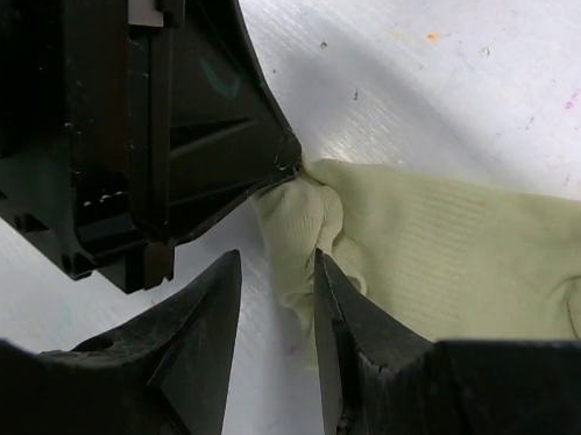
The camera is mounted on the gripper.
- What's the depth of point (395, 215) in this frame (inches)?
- 6.5 inches
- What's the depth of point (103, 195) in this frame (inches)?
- 3.1 inches
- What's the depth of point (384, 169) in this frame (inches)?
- 6.7 inches
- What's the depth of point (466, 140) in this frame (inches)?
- 6.8 inches
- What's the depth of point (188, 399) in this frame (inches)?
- 3.3 inches
